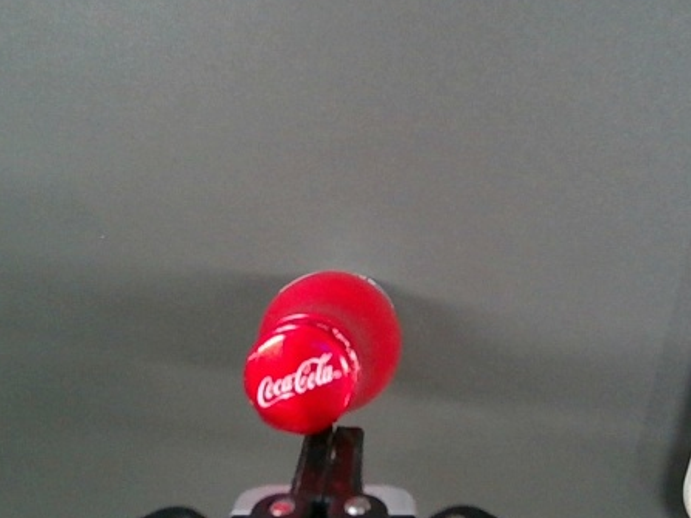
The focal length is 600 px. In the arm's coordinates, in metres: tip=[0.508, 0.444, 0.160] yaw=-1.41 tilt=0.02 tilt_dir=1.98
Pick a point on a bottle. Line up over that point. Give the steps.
Bottle: at (323, 354)
Where the gripper would land: (354, 311)
Gap right in the image: about 0.001 m
Gap up in the image: about 0.028 m, after correcting for the viewing angle (in raw pixels, the point is below the landing spot)
Image right, in the arm's axes = (cos(yaw), sin(yaw)) = (cos(-1.41), sin(-1.41)) = (0.160, -0.987)
Image up, in the arm's axes = (-sin(yaw), cos(yaw)) = (0.987, 0.160)
Move = gap right * image right + gap up * image up = 0.001 * (0.160, -0.987) + 0.028 * (0.987, 0.160) = (0.028, 0.003) m
New position = tip + move = (0.508, 0.444) + (0.028, 0.003) = (0.536, 0.447) m
Length of the move = sqrt(0.028^2 + 0.003^2) = 0.028 m
Lined up before the move (within 0.02 m)? 0.028 >= 0.02, so no
